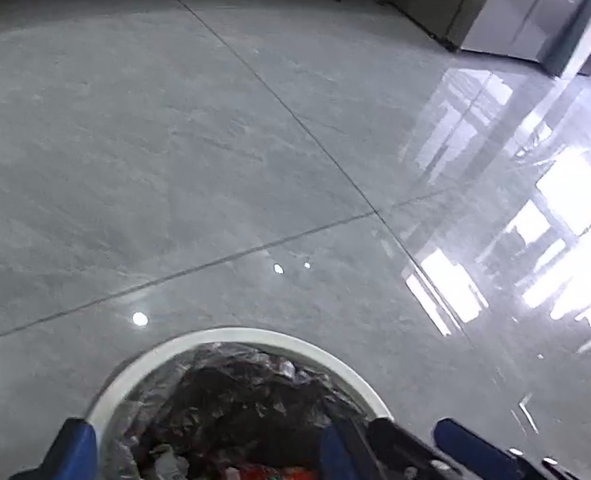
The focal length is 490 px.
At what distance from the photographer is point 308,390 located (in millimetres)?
369

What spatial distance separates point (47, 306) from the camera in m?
0.59

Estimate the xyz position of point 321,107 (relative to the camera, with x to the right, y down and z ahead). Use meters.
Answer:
(0.068, -0.315, 1.131)

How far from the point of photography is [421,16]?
177.5 centimetres

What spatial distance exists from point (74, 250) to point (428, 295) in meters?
0.61

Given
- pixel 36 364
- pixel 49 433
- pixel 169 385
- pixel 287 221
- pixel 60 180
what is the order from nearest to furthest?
pixel 169 385 → pixel 49 433 → pixel 36 364 → pixel 60 180 → pixel 287 221

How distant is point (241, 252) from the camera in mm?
773

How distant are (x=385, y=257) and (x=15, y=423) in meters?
0.67

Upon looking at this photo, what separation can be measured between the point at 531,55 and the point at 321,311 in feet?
6.75

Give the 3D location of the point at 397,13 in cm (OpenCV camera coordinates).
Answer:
(44.9, -93.7, 184.0)

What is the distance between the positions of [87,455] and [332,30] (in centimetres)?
156.5

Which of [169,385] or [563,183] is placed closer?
[169,385]

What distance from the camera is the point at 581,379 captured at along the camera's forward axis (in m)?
0.92

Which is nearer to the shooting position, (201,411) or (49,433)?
(201,411)

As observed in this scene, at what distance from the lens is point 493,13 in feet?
5.42

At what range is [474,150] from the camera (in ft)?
4.30

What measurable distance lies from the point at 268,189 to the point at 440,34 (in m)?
1.30

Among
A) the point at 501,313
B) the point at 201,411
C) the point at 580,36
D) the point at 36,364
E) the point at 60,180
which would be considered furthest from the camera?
the point at 580,36

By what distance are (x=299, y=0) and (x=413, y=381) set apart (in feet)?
4.40

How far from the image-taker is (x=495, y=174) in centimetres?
127.4

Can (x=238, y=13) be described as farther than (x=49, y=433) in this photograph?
Yes

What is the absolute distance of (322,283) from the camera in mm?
795

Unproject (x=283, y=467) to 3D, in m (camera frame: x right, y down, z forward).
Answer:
(-0.006, 0.199, 0.395)
